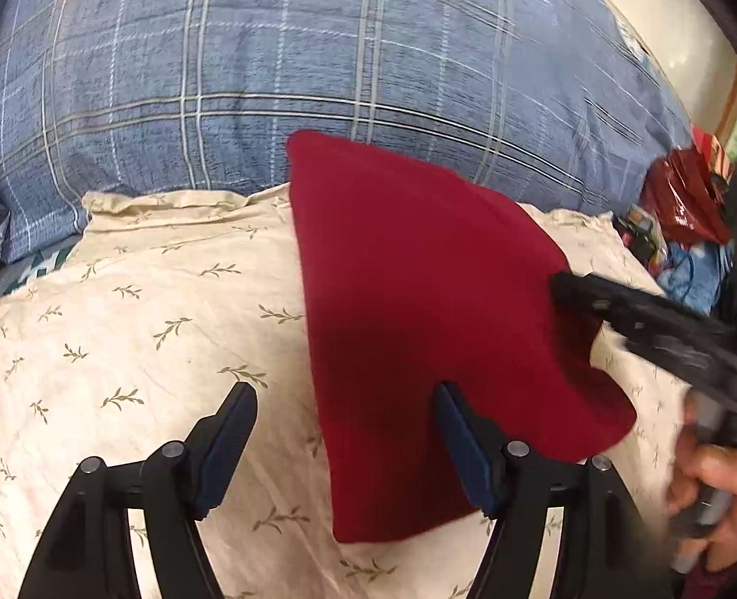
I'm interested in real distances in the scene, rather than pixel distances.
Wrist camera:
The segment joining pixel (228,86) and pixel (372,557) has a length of 320 mm.
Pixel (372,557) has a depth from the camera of 104 mm.
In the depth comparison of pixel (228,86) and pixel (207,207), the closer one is pixel (228,86).
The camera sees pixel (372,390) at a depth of 129 mm.
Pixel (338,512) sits 111 mm from the camera.
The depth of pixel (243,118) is 209 mm.
